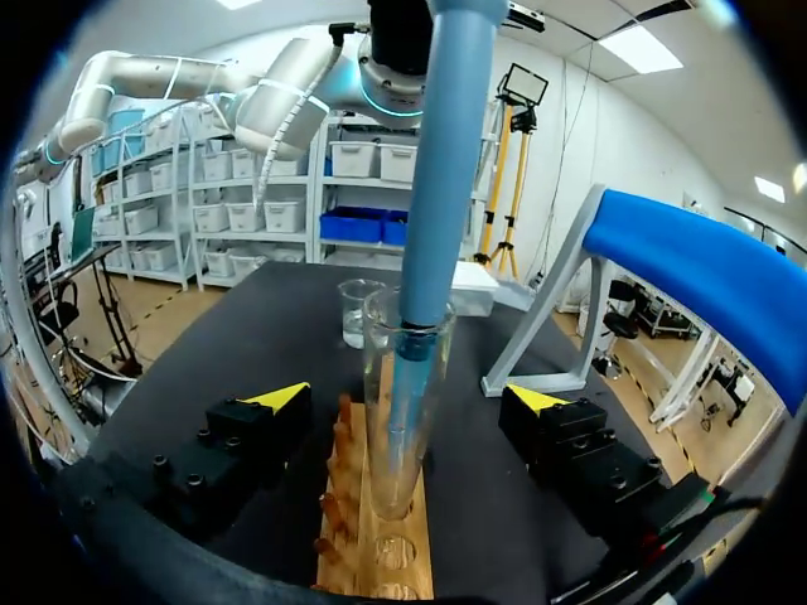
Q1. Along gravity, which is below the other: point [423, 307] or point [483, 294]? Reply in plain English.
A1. It's point [483, 294].

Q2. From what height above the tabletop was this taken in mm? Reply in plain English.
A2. The camera is at 234 millimeters.

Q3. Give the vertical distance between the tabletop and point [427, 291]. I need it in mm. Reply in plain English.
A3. It's 206 millimeters up.

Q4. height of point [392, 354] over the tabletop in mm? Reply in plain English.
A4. It's 191 millimeters up.

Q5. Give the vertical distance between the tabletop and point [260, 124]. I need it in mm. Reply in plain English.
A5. It's 290 millimeters up.

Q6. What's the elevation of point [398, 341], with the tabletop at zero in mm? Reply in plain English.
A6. It's 194 millimeters up.

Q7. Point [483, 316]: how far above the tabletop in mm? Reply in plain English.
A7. Its height is 0 millimeters.

